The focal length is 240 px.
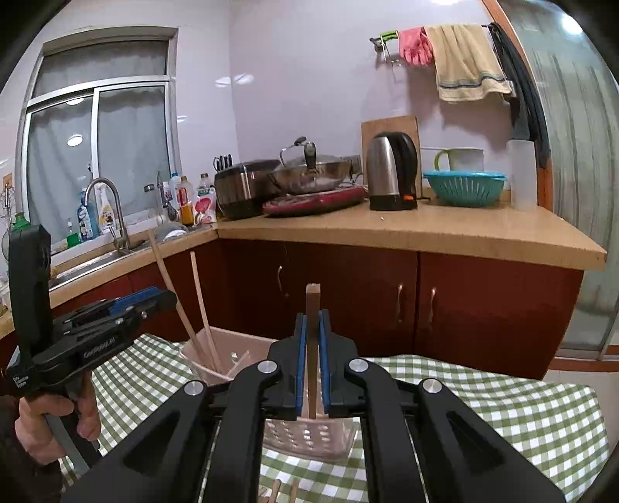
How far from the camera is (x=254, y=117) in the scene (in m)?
1.298

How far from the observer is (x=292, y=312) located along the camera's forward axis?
73.4 centimetres

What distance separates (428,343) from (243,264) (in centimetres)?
64.8

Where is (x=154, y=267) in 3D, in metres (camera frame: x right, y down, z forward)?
(-0.530, 0.025, 0.674)

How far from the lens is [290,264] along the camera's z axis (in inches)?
26.24

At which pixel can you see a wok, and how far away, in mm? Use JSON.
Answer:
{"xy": [310, 174], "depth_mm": 748}

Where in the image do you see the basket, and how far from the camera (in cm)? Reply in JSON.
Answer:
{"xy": [302, 437], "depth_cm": 19.7}

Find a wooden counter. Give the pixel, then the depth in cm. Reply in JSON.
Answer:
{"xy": [426, 232], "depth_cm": 39.2}

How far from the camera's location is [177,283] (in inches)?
29.67

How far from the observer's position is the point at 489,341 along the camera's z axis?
1.219 feet

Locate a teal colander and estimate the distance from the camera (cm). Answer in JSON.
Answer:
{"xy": [464, 188], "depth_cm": 55.0}

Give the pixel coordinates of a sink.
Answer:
(97,255)

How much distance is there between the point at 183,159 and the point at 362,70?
3.678 feet

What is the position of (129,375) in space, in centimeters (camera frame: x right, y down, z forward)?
(-39.5, 25.1, 35.6)

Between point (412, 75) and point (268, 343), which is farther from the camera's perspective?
point (412, 75)

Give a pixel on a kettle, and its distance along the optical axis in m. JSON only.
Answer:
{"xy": [393, 174], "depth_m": 0.600}

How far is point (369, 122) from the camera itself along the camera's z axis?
88.9cm

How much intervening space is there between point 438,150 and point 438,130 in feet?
0.687

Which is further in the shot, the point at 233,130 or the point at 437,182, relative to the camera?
the point at 233,130

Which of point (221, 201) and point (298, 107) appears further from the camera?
point (298, 107)

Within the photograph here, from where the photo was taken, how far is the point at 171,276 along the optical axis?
73.2 centimetres

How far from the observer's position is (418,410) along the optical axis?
6.2cm

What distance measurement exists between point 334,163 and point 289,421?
0.738m
